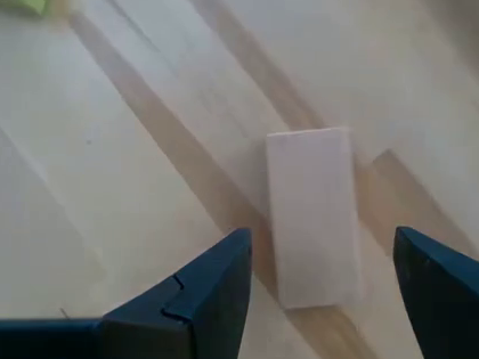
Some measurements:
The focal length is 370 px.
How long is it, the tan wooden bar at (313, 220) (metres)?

End to end, the tan wooden bar at (313, 220) spans about 0.066m.

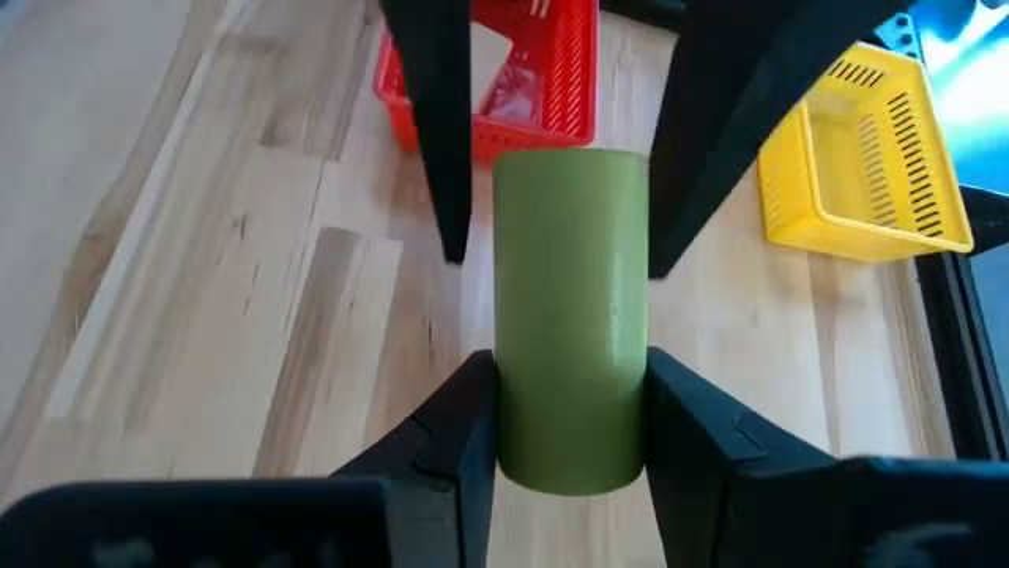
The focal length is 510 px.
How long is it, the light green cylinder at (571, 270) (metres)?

End to end, the light green cylinder at (571, 270) spans about 0.061m.

